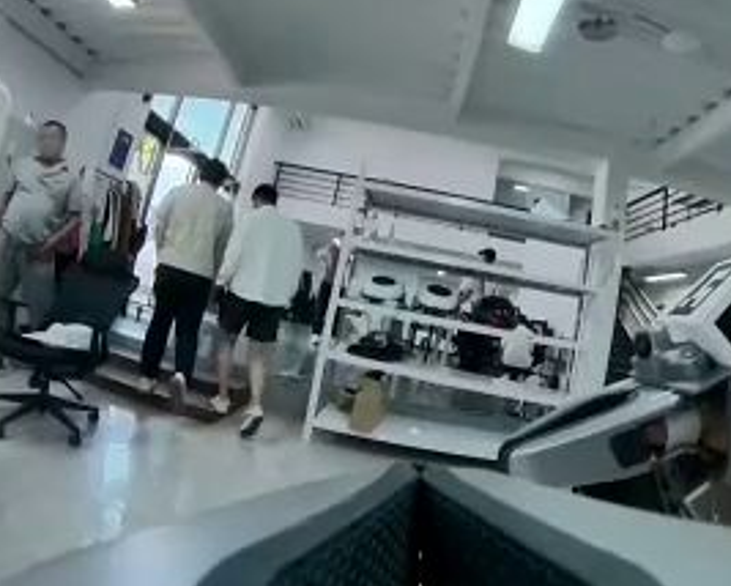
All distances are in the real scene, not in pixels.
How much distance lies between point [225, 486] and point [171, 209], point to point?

approx. 178.3 cm

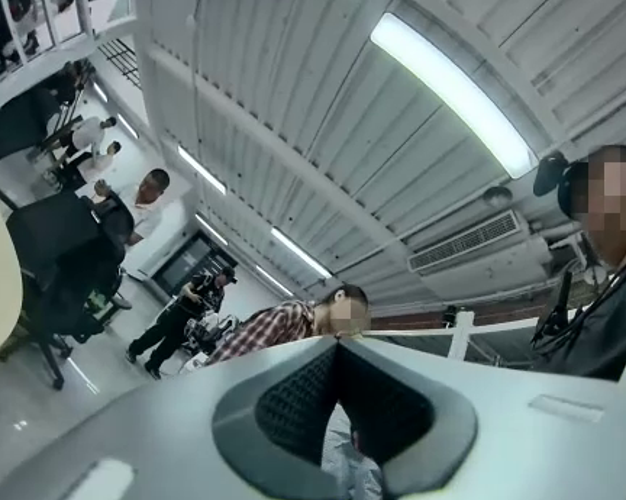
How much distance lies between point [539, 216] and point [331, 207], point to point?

approx. 229.8 cm

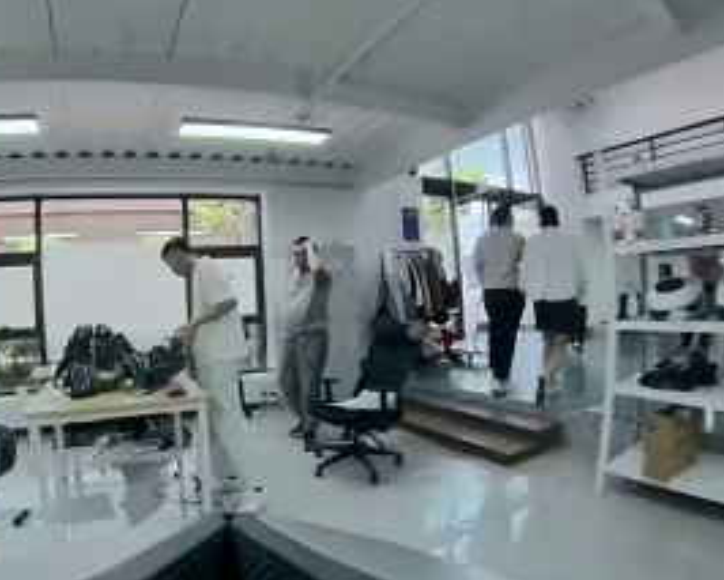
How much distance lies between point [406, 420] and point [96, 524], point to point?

approx. 283.9 cm

